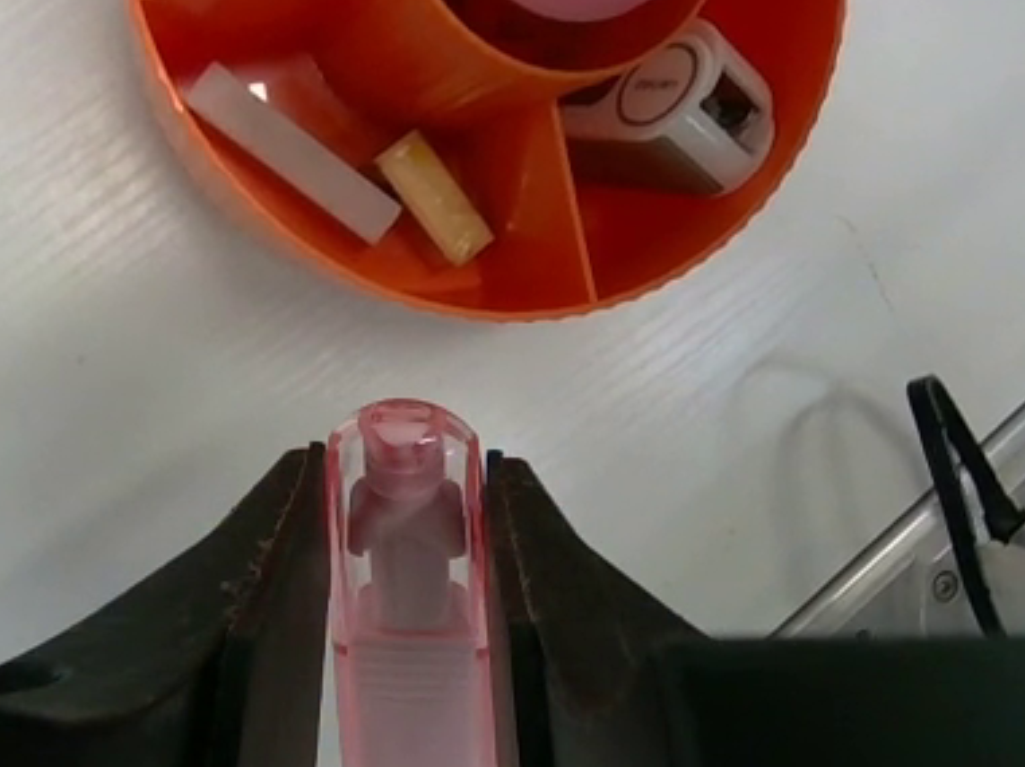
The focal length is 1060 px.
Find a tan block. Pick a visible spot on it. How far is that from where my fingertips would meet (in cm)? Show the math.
Where the fingertips would meet: pixel (408, 477), depth ≈ 14.9 cm
Tan block: pixel (434, 203), depth ≈ 24.5 cm
Forward = object depth - fingertip depth = 24.5 - 14.9 = 9.6 cm
Right of the fingertips ≈ 0.2 cm
Down from the fingertips ≈ -5.2 cm
Distance = sqrt(forward^2 + right^2 + down^2) = sqrt(9.6^2 + 0.2^2 + (-5.2)^2) = 10.9 cm
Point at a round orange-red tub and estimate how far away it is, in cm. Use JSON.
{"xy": [176, 103], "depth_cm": 18.7}
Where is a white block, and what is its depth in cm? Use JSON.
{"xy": [291, 154], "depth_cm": 23.9}
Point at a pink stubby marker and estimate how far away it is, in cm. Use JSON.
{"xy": [410, 628], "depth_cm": 15.4}
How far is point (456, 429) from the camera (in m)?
0.140
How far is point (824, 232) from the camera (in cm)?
33.4
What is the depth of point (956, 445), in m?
0.313
